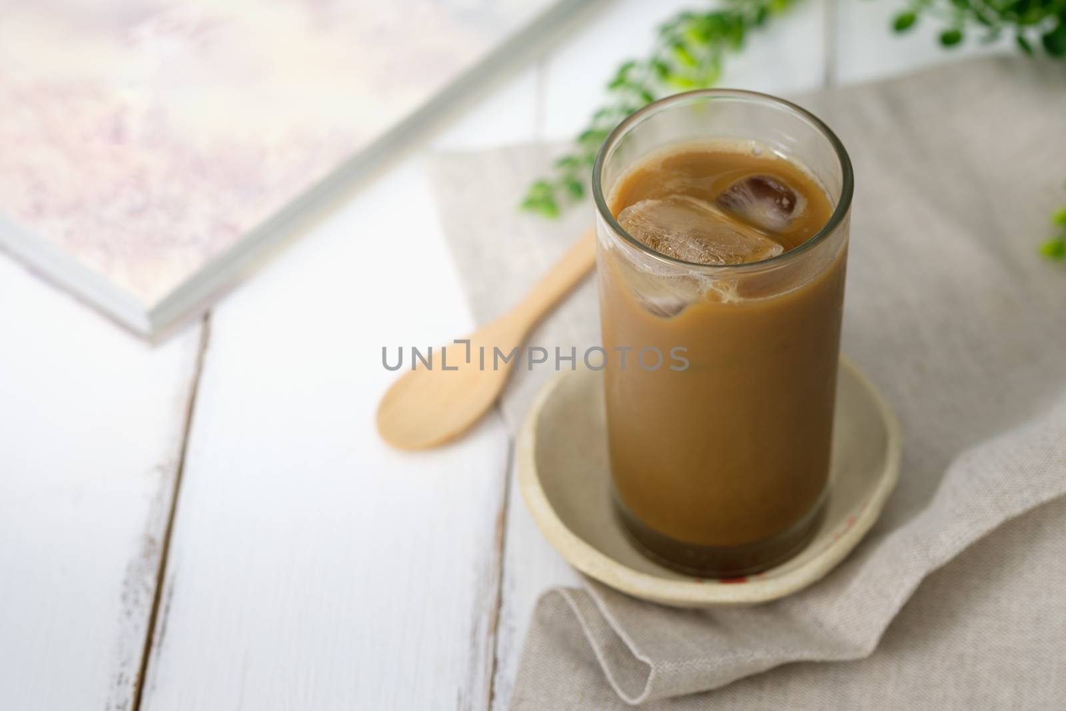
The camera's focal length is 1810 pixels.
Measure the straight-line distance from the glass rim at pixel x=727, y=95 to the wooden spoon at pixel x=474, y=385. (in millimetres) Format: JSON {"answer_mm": 143}
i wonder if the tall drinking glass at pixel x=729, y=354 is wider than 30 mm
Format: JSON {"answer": true}
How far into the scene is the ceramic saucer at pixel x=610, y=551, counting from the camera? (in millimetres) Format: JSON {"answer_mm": 496}
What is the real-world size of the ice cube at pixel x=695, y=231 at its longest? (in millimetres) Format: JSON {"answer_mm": 39}
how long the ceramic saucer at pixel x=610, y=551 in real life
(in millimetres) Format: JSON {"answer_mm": 101}
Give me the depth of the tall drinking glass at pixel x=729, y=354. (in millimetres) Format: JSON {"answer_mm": 430}
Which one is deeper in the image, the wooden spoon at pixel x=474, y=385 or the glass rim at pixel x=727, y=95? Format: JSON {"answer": "wooden spoon"}
